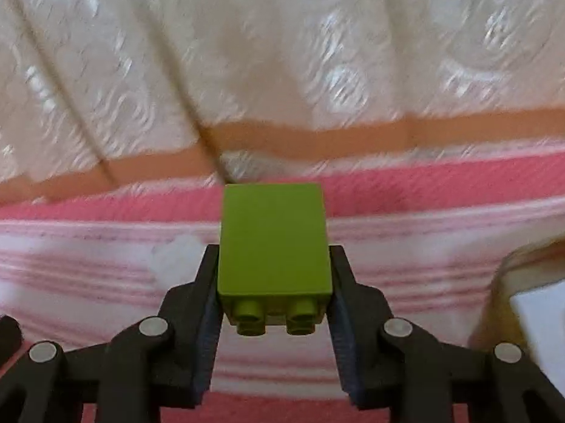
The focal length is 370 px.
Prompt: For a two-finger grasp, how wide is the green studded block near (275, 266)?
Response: The green studded block near (275, 266): about 3.1 cm.

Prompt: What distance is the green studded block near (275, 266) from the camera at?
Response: About 10.0 cm.

